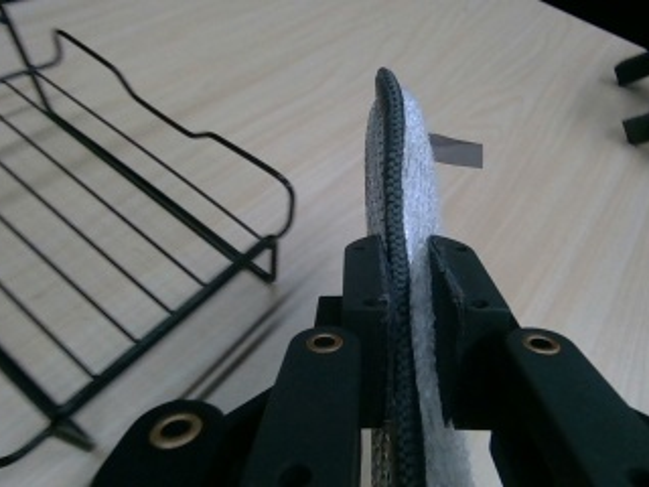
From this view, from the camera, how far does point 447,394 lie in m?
0.080

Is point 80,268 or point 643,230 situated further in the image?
point 643,230

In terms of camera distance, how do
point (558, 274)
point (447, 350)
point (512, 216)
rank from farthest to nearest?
1. point (512, 216)
2. point (558, 274)
3. point (447, 350)

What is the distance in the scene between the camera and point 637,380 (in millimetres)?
224

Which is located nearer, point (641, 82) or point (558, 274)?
point (558, 274)

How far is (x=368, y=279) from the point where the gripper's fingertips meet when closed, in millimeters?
28

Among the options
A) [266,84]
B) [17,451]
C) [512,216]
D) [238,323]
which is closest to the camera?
[17,451]

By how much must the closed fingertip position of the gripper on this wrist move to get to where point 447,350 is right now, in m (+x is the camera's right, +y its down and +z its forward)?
(0.002, 0.013, -0.031)

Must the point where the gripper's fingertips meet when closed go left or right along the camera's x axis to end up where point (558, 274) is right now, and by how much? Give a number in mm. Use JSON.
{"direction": "right", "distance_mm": 126}

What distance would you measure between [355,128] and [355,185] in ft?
0.193

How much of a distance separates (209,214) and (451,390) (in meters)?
0.210

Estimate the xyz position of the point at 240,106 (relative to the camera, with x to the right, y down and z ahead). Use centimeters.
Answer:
(-6.0, -10.0, 32.7)

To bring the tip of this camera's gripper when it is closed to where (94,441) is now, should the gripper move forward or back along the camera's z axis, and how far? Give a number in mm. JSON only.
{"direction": "forward", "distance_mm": 77}

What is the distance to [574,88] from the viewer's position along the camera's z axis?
0.399 m

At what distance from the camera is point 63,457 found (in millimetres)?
184

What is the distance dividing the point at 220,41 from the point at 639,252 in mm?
362

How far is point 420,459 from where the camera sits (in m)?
0.078

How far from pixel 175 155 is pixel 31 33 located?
17.6cm

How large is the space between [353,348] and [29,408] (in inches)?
7.25

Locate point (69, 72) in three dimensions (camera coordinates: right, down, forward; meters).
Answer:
(-0.181, -0.123, 0.330)

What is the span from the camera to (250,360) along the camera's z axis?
21.4 centimetres

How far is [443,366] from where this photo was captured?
0.270ft

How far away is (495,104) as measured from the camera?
36.6cm

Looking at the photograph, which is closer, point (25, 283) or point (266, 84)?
point (25, 283)

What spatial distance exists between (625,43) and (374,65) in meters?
0.324

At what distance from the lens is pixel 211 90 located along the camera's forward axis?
1.095 feet

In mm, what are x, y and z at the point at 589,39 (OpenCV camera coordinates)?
(298, -230, 465)
